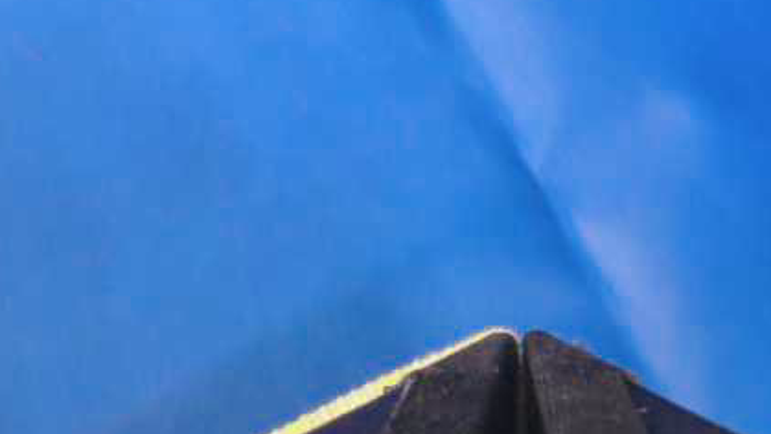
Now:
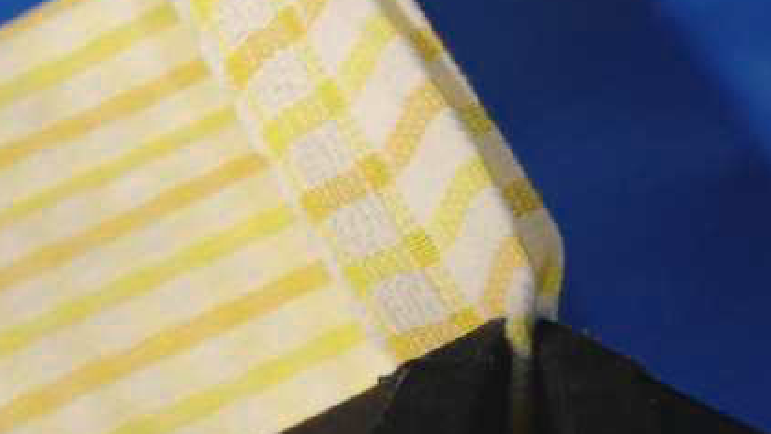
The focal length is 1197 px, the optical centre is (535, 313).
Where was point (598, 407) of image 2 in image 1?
on the gripper
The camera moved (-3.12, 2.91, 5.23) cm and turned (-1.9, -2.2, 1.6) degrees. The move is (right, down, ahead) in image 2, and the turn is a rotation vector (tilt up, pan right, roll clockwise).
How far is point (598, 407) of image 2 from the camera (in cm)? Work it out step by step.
Same point in image 1: it moves with the camera, so can't triangulate
Depth: about 11.4 cm
